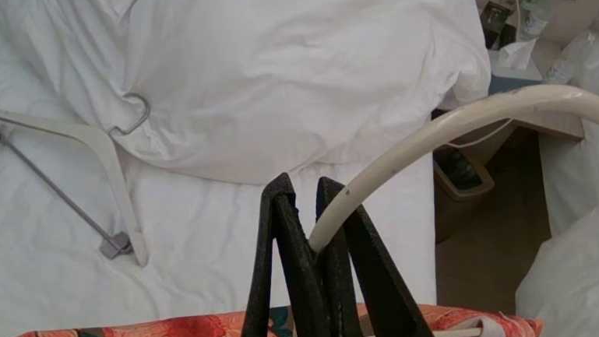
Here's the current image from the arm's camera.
sensor-to-surface at <61, 68> distance (inches): 38
estimated depth of the surface at <290, 29> (inches): 35
the surface at <304, 126> depth (inches): 37
Euclidean the surface at <502, 198>–the surface at <61, 68> (inches): 59
the surface at <172, 76> distance to camera (inches): 35
depth to the surface at <273, 39> (inches): 34
nearer item, the surface at <502, 198> vs the surface at <548, 218>: surface at <548, 218>
